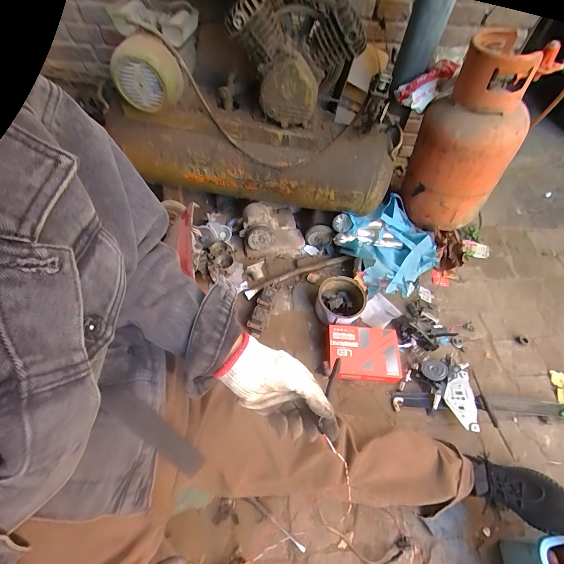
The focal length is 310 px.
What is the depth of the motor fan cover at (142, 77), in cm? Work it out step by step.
Edges: (127, 37), (162, 107)
True size ~ 19.6 cm
Apparent size = sqrt((162 - 127)**2 + (107 - 37)**2) = 78 px
Distance from the camera = focal length * true size / apparent size = 310 * 19.6 / 78 = 77.9 cm
